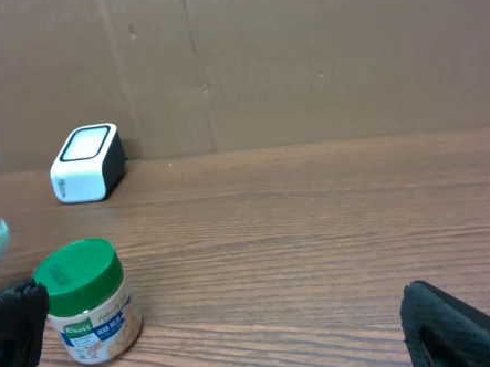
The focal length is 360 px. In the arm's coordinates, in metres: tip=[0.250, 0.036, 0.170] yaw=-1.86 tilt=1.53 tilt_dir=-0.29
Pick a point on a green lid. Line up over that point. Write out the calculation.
Green lid: pixel (81, 273)
Spot straight below the gripper: below the picture
Offset right in the picture: about -0.138 m
Offset up in the picture: about 0.141 m
Picture right, in the arm's axes = (cos(yaw), sin(yaw)) = (cos(-1.86), sin(-1.86)) = (-0.285, -0.958)
Picture up, in the arm's axes = (-sin(yaw), cos(yaw)) = (0.958, -0.285)
Move = offset right * picture right + offset up * picture up = -0.138 * (-0.285, -0.958) + 0.141 * (0.958, -0.285) = (0.174, 0.092) m
Goal = tip + move = (0.250, 0.036) + (0.174, 0.092) = (0.424, 0.128) m
Length of the move = sqrt(0.174^2 + 0.092^2) = 0.197 m
Lined up before moving (within 0.02 m)? 0.197 >= 0.02, so no
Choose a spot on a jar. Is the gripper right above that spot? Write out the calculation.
Jar: pixel (95, 321)
Spot straight below the gripper: below the picture
Offset right in the picture: about -0.132 m
Offset up in the picture: about 0.124 m
Picture right, in the arm's axes = (cos(yaw), sin(yaw)) = (cos(-1.86), sin(-1.86)) = (-0.285, -0.958)
Picture up, in the arm's axes = (-sin(yaw), cos(yaw)) = (0.958, -0.285)
Move = offset right * picture right + offset up * picture up = -0.132 * (-0.285, -0.958) + 0.124 * (0.958, -0.285) = (0.156, 0.091) m
Goal = tip + move = (0.250, 0.036) + (0.156, 0.091) = (0.406, 0.127) m
Length of the move = sqrt(0.156^2 + 0.091^2) = 0.181 m
Lined up (within 0.02 m)? 0.181 >= 0.02, so no
